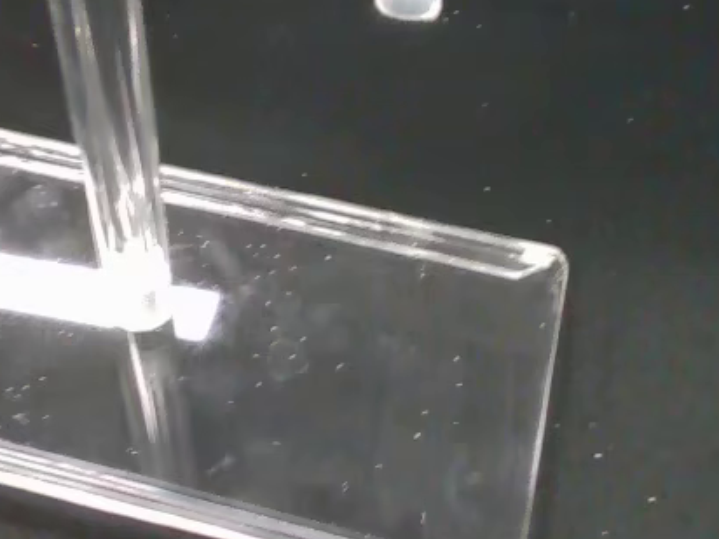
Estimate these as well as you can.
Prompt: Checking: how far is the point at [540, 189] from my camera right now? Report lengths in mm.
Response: It's 305 millimetres away.

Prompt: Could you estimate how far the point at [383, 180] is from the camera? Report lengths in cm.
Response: Roughly 30.4 centimetres.

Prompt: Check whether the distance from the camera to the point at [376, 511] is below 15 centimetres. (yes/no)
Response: No.

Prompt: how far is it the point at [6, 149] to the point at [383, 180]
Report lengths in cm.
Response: Just about 10.8 centimetres.

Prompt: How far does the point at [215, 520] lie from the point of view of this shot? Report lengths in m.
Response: Roughly 0.233 metres.

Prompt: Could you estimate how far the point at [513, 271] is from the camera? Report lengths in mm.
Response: Roughly 283 millimetres from the viewpoint.

